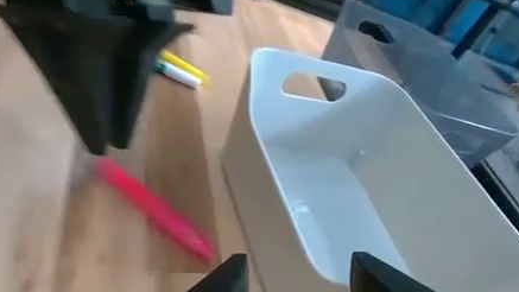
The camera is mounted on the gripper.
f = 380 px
Prompt: Say the move that gets the fingers lined up with the yellow marker at <177, 63>.
Response: Left: 3 inches; up: 2 inches

Prompt: Compute the distance along the gripper's forward axis from the finger tips to the yellow marker at <177, 63>.
Response: 10 inches

Prompt: Sideways move to line up with the pink marker at <156, 208>, please.
Response: Left: 3 inches

Prompt: How far is the white bin at <350, 182> from the end effector fingertips?
Response: 9 inches

Prompt: if the hand moves 6.5 inches straight ahead, does it still fall short of the pink marker at <156, 208>
(yes/no)
Response: No

